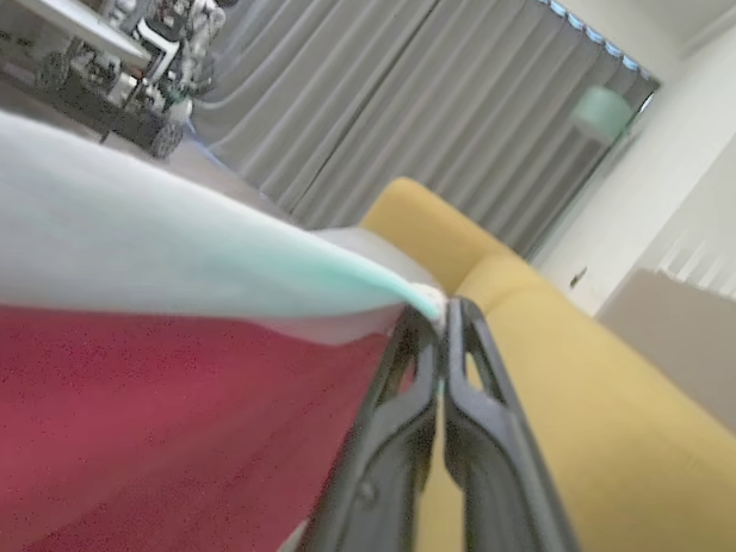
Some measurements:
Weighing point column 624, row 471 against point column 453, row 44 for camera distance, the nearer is point column 624, row 471.
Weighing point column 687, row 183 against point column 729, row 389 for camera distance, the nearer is point column 729, row 389.
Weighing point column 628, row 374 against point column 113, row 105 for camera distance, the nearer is point column 628, row 374.
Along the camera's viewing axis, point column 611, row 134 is 3.2 m out.
